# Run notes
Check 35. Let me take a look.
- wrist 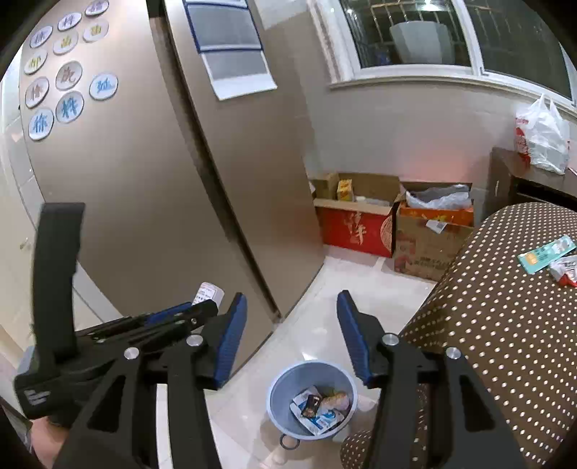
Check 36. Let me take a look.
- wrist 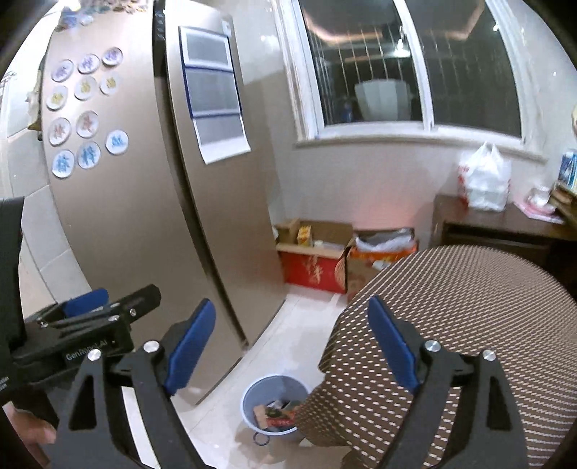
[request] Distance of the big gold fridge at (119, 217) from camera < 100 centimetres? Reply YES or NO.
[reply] YES
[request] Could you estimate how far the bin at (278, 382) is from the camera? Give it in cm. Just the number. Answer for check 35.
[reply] 54.9
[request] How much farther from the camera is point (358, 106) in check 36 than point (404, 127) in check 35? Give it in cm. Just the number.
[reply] 28.5
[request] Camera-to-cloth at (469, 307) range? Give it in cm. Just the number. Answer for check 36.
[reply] 28.0
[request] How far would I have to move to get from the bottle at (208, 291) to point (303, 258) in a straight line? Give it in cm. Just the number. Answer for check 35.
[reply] 87.8
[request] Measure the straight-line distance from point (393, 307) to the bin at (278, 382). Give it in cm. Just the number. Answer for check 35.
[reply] 62.8
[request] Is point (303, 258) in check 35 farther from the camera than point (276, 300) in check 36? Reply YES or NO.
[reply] NO
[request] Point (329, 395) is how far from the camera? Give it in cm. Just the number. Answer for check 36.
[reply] 22.8
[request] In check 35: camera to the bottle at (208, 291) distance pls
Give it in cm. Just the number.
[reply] 19.5
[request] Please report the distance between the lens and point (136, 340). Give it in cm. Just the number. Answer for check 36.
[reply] 54.3
